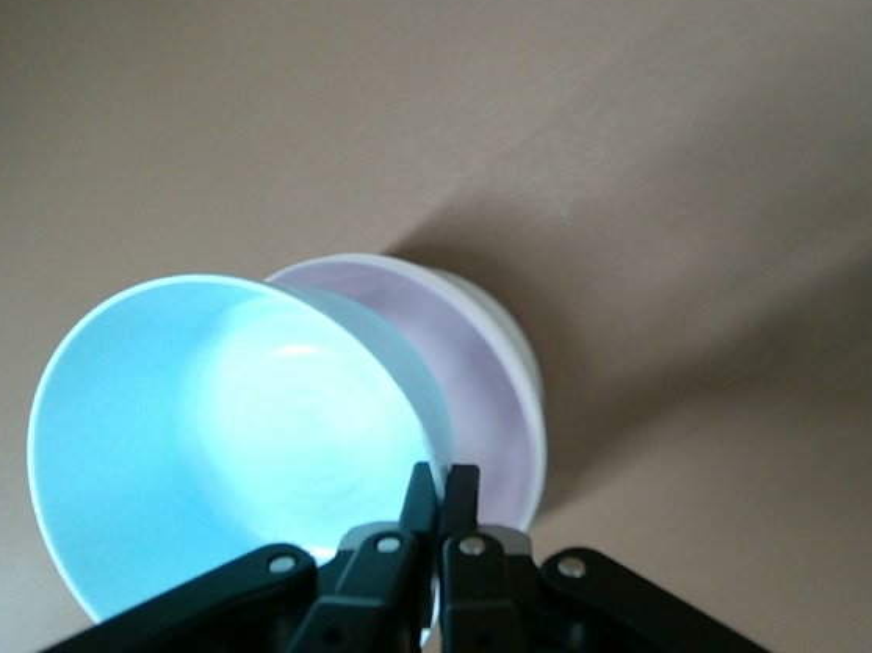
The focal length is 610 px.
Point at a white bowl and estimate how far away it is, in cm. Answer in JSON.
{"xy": [508, 332], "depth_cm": 21.4}
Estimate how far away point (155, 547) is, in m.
0.176
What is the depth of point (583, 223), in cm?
20.9
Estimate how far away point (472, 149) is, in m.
0.219
